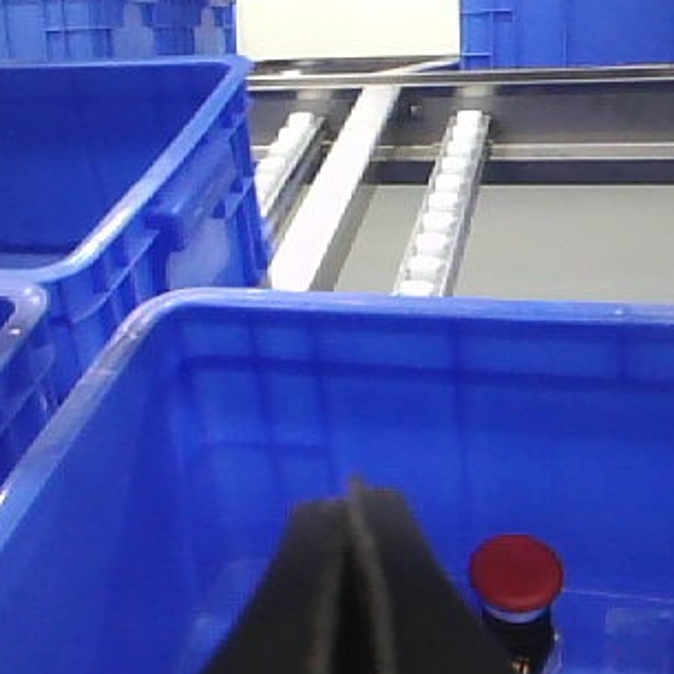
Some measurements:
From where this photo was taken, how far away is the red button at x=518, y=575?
Looks like 44.8 cm.

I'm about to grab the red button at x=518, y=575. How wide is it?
My estimate is 3.7 cm.

